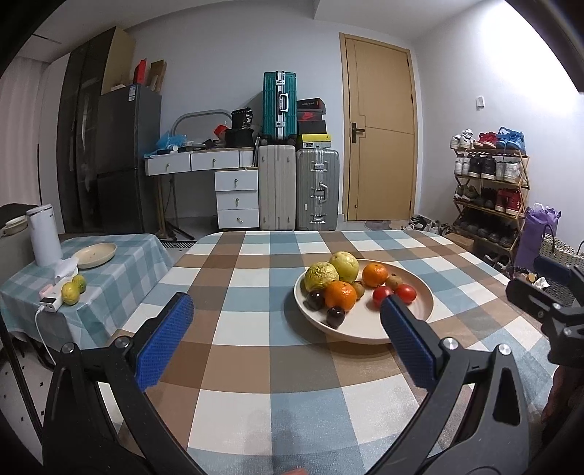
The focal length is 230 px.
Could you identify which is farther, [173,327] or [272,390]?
[272,390]

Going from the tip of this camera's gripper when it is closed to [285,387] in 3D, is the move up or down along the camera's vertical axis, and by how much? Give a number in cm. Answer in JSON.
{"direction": "down", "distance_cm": 12.6}

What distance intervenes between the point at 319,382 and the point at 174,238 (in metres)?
2.300

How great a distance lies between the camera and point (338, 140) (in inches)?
93.67

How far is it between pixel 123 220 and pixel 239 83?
6.521 feet

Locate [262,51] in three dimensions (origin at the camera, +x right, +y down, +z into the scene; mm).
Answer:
(-290, -2105, 2038)

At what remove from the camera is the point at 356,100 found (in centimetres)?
225.6

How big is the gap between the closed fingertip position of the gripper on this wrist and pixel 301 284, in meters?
0.226

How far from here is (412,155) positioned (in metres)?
2.433

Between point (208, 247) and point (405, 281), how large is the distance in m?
0.462

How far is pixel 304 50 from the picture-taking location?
2063mm

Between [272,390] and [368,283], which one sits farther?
[368,283]

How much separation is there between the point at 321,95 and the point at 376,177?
45.54 inches

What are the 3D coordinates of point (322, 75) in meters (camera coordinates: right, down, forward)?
(0.419, -1.796, 2.161)

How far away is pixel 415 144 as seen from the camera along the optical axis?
2400 millimetres

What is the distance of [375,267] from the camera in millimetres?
362

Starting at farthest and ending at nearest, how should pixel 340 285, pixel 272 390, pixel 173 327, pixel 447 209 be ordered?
pixel 447 209
pixel 340 285
pixel 272 390
pixel 173 327

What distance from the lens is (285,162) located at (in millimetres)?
1864

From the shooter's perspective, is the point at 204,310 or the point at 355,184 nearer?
the point at 204,310

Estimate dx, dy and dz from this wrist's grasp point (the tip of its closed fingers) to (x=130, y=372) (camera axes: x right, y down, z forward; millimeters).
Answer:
(-49, 10, -84)

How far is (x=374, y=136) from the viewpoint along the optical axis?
2372 millimetres

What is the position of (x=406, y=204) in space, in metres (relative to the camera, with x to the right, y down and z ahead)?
(1.540, -0.313, 2.598)

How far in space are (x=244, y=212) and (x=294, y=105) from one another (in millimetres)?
1112

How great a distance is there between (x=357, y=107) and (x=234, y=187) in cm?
171.3

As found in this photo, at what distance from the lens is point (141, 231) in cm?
195.1

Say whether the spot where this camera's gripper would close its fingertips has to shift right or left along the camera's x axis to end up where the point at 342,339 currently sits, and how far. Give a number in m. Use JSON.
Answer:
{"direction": "right", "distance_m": 0.065}

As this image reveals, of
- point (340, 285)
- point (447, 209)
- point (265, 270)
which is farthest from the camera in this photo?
point (447, 209)
